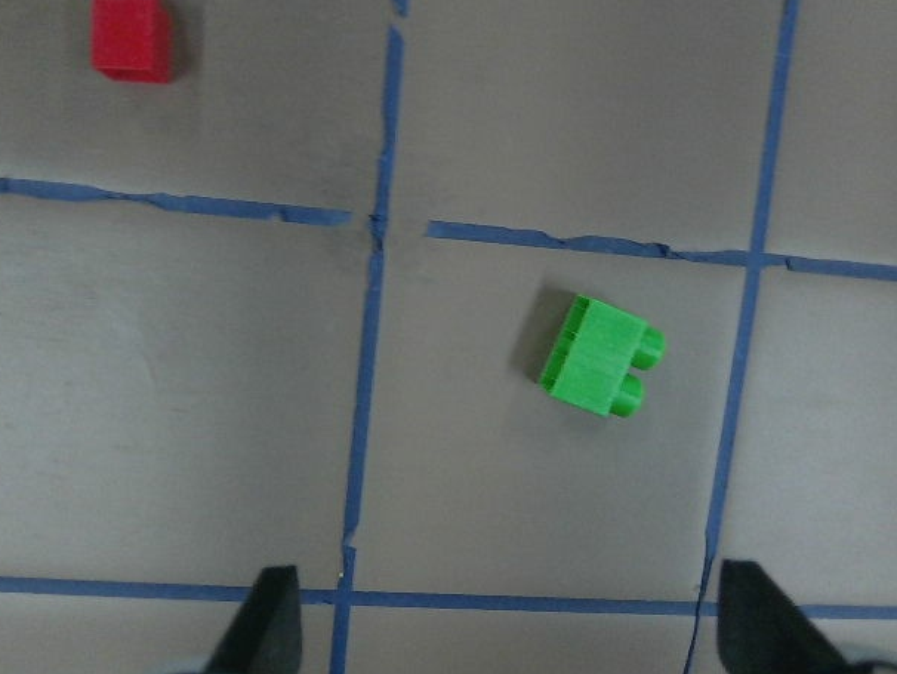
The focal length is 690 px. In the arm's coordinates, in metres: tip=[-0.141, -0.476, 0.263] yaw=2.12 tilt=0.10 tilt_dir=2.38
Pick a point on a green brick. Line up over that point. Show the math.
Green brick: pixel (604, 339)
Spot straight below the gripper: (434, 388)
Offset right in the image ≈ 0.099 m
Offset up in the image ≈ 0.031 m
Image right, in the arm's axes = (cos(yaw), sin(yaw)) = (cos(2.12), sin(2.12)) = (-0.522, 0.853)
Image up, in the arm's axes = (-sin(yaw), cos(yaw)) = (-0.853, -0.522)
Move = offset right × image right + offset up × image up = 0.099 × (-0.522, 0.853) + 0.031 × (-0.853, -0.522) = (-0.078, 0.068) m
New position = tip + move = (-0.141, -0.476) + (-0.078, 0.068) = (-0.219, -0.408) m
Length of the move = √((-0.078)² + 0.068²) = 0.103 m
Lined up before the move (within 0.02 m)? 0.103 ≥ 0.02, so no
